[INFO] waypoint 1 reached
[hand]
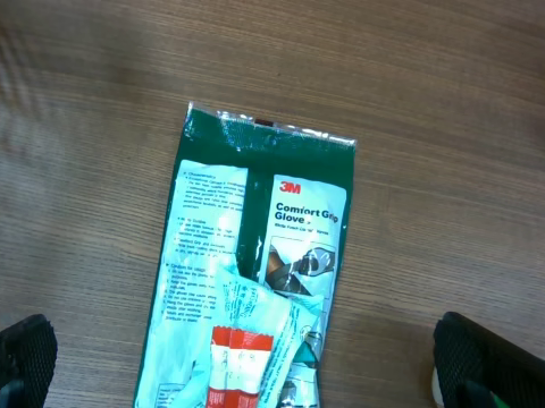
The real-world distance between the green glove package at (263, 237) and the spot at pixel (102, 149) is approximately 0.14 m.
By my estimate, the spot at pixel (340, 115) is 0.31 m from the camera.
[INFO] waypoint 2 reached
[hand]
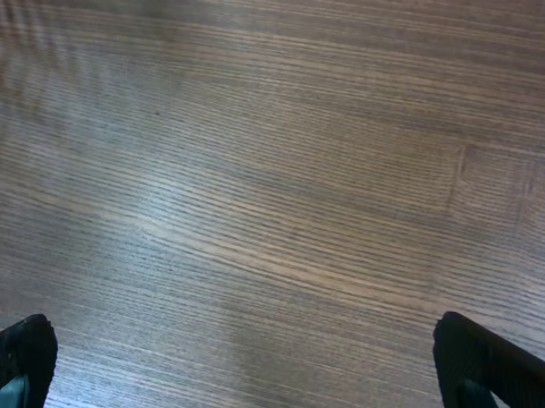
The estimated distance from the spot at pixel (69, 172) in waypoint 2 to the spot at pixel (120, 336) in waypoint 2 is 0.10 m.
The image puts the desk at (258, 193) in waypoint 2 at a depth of 0.21 m.
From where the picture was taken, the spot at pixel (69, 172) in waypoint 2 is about 0.21 m away.
